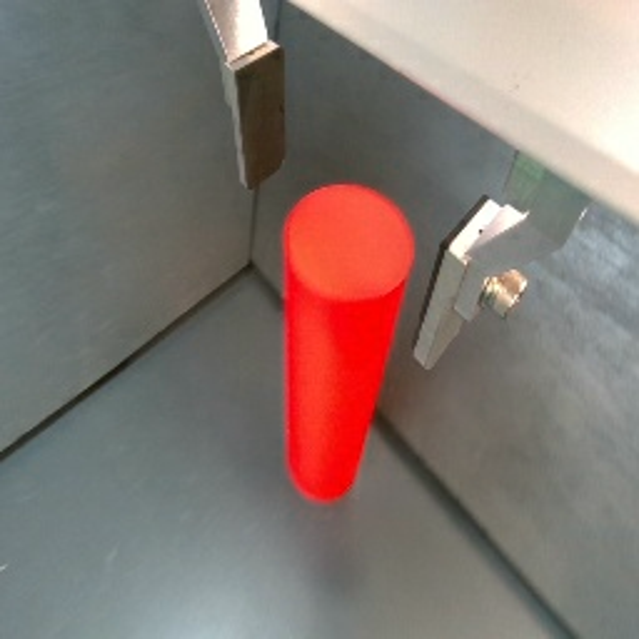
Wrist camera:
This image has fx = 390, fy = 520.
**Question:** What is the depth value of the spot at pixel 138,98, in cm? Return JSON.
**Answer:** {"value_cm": 28.7}

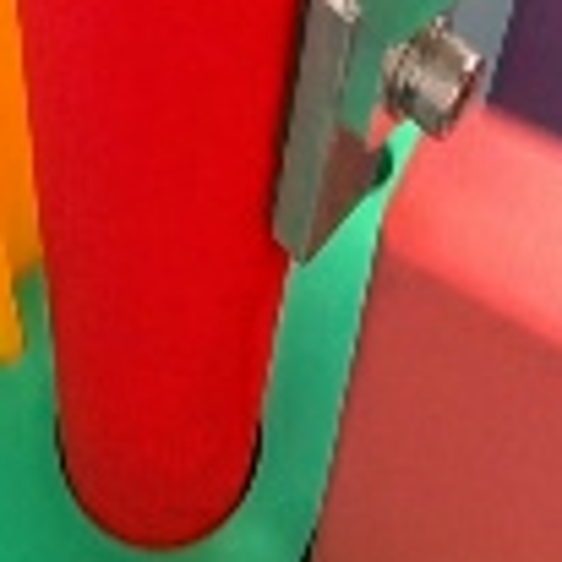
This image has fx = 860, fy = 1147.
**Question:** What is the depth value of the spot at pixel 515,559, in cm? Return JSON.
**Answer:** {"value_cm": 15.0}

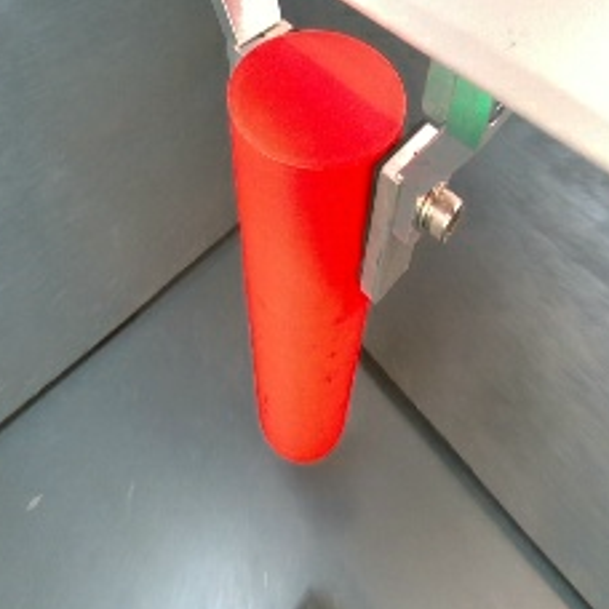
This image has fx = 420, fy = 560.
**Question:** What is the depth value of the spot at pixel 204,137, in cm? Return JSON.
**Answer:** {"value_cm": 34.5}

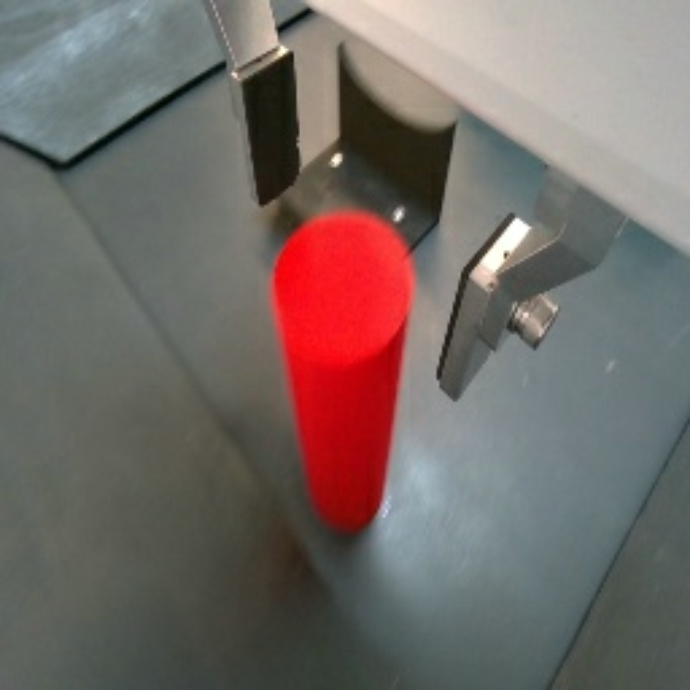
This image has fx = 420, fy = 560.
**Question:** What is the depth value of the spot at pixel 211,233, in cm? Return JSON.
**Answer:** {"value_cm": 36.8}

